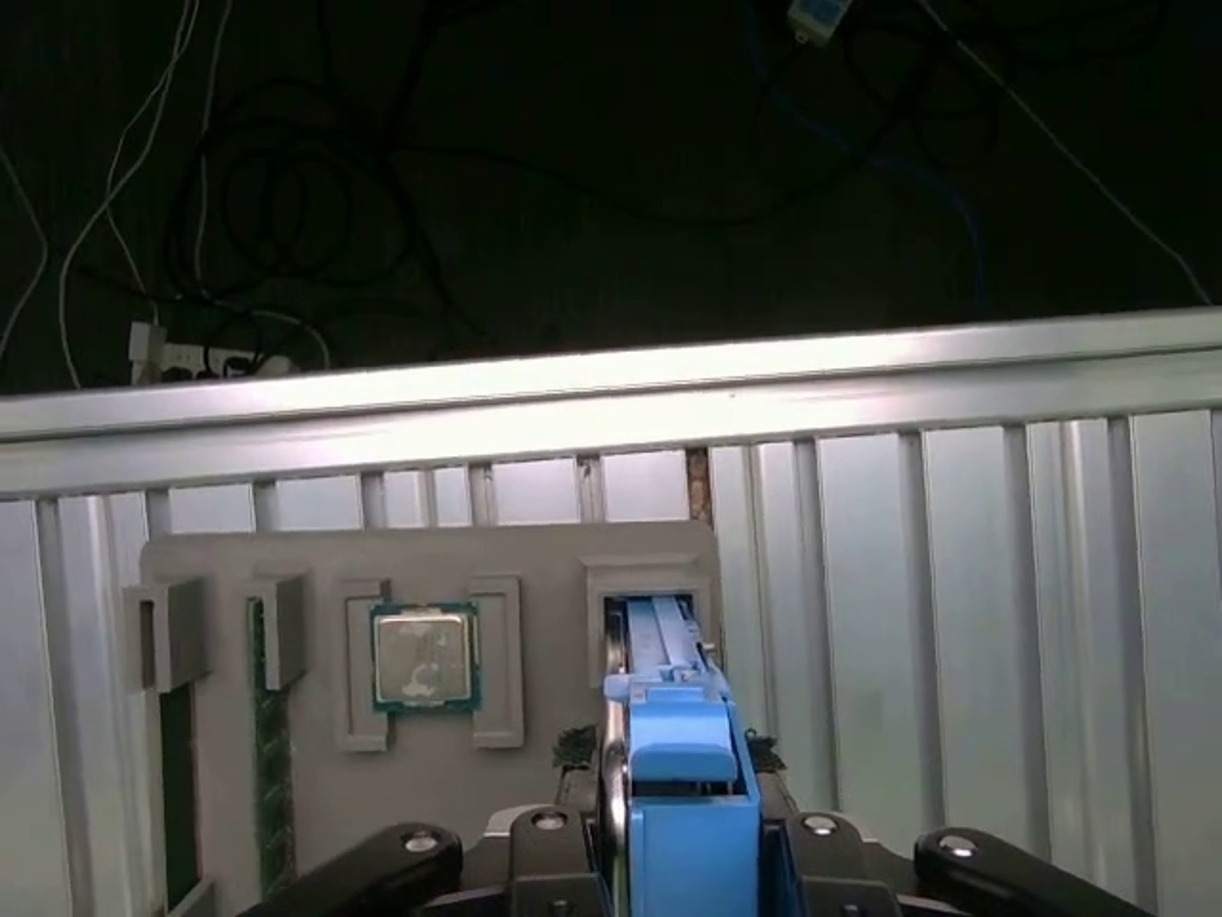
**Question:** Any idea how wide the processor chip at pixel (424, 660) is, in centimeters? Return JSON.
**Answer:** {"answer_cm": 3.5}

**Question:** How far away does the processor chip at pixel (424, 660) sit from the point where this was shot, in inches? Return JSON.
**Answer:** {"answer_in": 10.1}

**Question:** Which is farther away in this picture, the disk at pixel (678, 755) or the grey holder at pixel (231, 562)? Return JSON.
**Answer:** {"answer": "grey holder"}

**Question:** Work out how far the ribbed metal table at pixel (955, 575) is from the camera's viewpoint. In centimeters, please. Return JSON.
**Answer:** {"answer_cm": 27.9}

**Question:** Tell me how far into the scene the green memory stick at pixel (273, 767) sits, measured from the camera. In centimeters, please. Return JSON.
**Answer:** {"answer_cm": 25.6}

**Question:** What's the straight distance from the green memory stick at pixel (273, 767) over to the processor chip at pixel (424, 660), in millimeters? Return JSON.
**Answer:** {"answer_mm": 64}

